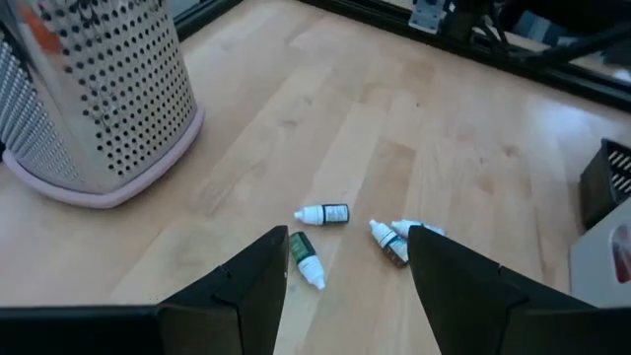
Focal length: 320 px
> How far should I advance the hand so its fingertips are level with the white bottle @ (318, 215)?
About 15.7 cm.
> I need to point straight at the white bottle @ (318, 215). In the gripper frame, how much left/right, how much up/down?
Left by 1.0 cm and down by 6.9 cm.
